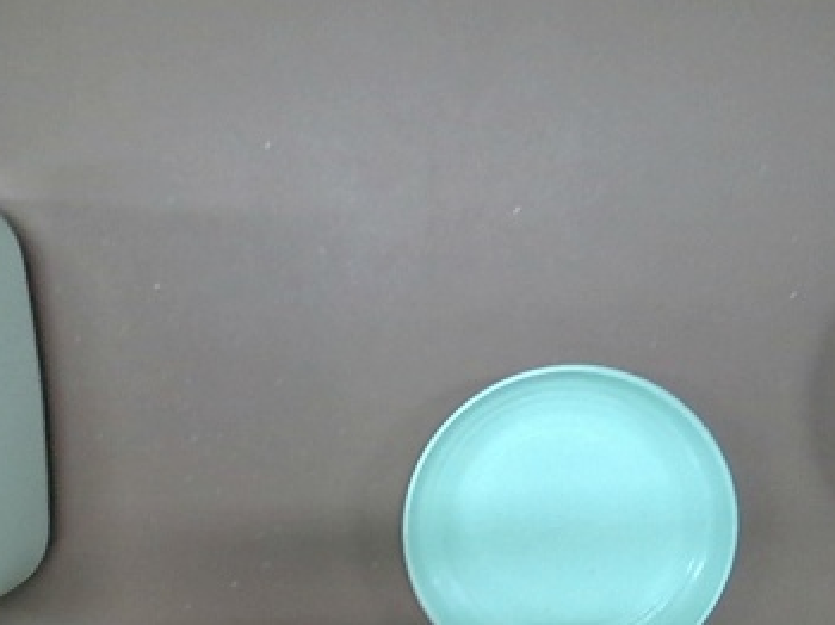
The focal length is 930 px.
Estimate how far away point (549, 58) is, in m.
0.54
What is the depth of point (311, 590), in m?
0.59
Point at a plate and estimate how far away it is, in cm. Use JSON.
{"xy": [571, 506], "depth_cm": 57.2}
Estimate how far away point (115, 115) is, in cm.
56.4
